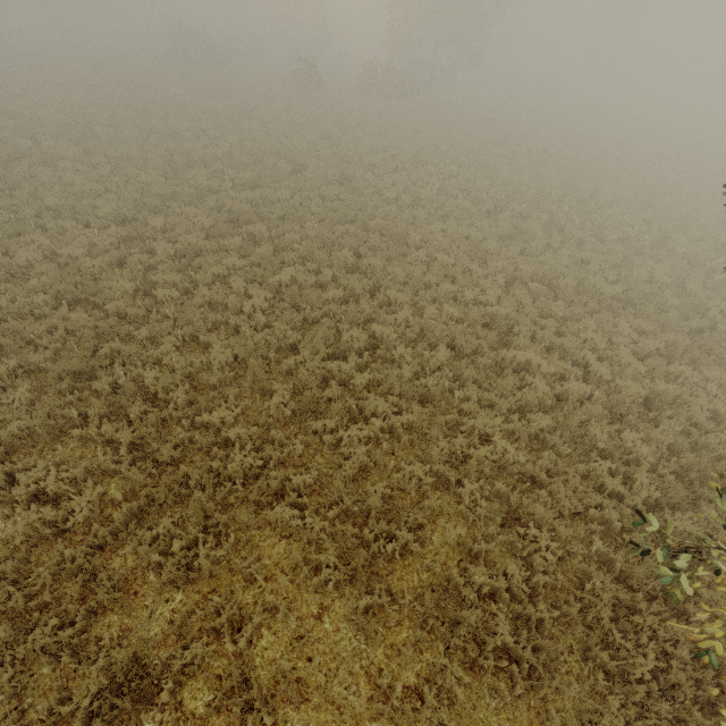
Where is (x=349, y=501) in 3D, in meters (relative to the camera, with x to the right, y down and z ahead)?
(-0.20, 2.18, 5.70)

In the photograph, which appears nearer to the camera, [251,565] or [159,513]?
[251,565]

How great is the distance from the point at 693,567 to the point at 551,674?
11.1 feet

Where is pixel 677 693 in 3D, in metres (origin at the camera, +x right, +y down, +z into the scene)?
(3.79, 3.98, 4.37)

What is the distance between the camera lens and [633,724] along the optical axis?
4.24 metres

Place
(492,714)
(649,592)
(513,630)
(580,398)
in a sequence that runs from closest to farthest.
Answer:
1. (492,714)
2. (513,630)
3. (649,592)
4. (580,398)

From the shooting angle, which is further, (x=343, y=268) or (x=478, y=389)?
(x=343, y=268)

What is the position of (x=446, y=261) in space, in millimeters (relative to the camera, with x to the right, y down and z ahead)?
(2719, -3310, 11836)

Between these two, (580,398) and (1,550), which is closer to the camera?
(1,550)

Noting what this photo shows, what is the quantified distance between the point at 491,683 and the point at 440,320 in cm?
719

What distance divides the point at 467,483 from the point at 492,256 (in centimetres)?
883

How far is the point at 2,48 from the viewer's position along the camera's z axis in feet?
114

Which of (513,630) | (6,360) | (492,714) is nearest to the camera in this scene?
(492,714)

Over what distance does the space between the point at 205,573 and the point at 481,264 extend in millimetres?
11494

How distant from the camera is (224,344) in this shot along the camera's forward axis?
26.9ft

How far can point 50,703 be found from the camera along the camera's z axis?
3957 mm

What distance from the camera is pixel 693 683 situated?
4438mm

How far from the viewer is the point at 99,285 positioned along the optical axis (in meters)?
9.16

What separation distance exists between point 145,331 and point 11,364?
230 centimetres

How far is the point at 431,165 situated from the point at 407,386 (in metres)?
16.3

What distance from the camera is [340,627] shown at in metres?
4.85

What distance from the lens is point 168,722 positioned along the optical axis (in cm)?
407

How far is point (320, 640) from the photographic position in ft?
15.5
